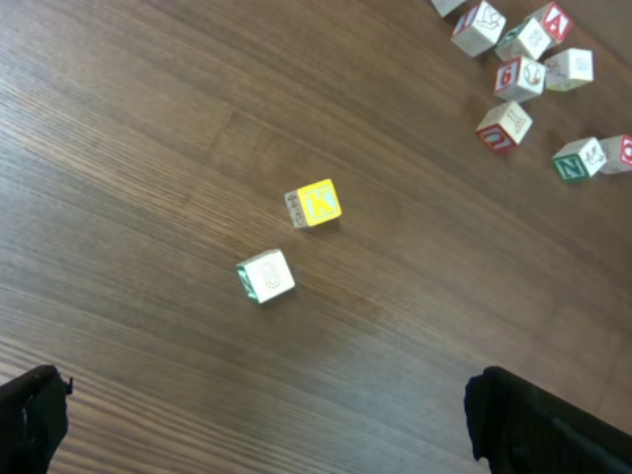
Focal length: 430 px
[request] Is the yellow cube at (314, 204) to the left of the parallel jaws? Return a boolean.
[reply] false
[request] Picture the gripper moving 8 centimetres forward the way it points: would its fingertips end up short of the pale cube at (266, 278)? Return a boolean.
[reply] true
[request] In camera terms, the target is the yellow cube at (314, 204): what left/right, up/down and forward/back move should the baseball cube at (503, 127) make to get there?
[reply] 17.6 centimetres to the left / 7.5 centimetres down / 5.9 centimetres back
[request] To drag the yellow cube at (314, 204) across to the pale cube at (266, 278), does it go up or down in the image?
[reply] down
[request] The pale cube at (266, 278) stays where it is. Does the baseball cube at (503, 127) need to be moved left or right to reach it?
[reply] left
